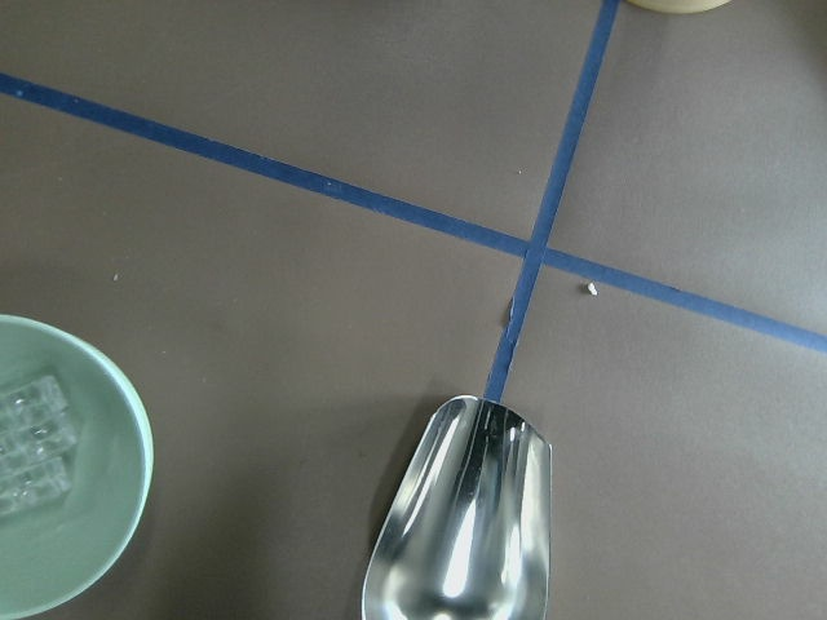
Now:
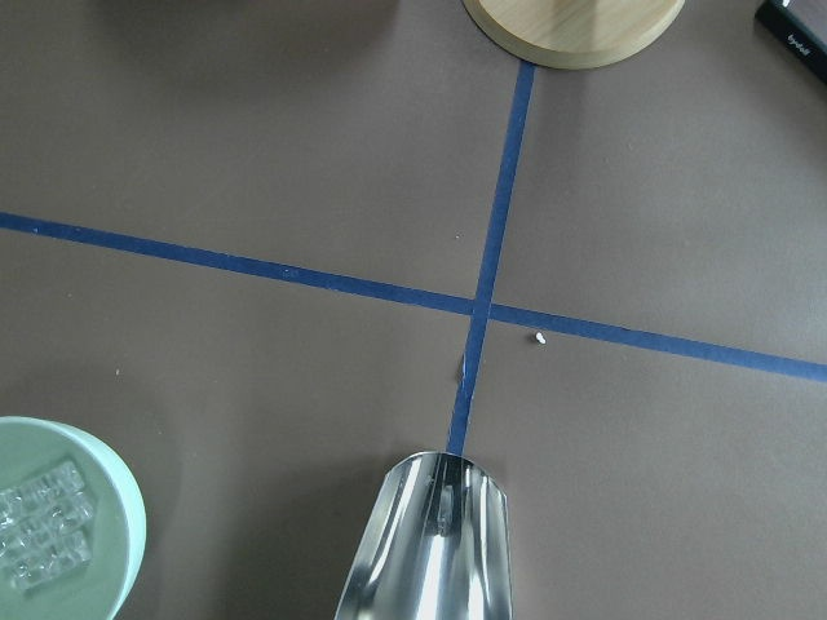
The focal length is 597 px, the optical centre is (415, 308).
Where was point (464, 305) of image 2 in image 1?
[518, 246]
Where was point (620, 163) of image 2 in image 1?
[691, 117]
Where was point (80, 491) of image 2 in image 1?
[63, 411]
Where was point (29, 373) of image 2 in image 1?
[2, 268]
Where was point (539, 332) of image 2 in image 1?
[591, 283]
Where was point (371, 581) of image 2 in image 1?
[406, 529]
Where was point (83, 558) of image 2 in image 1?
[63, 488]
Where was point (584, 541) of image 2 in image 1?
[610, 497]
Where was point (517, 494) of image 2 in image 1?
[550, 446]
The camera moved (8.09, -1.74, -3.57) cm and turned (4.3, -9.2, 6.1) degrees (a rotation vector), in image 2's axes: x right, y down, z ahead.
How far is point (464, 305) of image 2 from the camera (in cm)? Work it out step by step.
In image 1: (518, 246)
Lens distortion: small
Corrected for the turn = (518, 246) rotated by (-4.3, 9.2, -6.1) degrees = (614, 273)
Disparity in x = 614 − 464 = 150 px
Pixels from centre = 614 − 415 = 199 px
Depth = (focal length × move right − pixels from centre × move ahead) ÷ disparity = (597 × 8.09 − 199 × (-3.57)) ÷ 150 = (4829.73 − (-710.43)) ÷ 150 = 5540.16 ÷ 150 = 36.9 cm
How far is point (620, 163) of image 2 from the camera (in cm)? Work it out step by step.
In image 1: (691, 117)
Lens distortion: small
Corrected for the turn = (691, 117) rotated by (-4.3, 9.2, -6.1) degrees = (787, 115)
Disparity in x = 787 − 620 = 167 px
Pixels from centre = 787 − 415 = 372 px
Depth = (focal length × move right − pixels from centre × move ahead) ÷ disparity = (597 × 8.09 − 372 × (-3.57)) ÷ 167 = (4829.73 − (-1328.04)) ÷ 167 = 6157.77 ÷ 167 = 36.9 cm
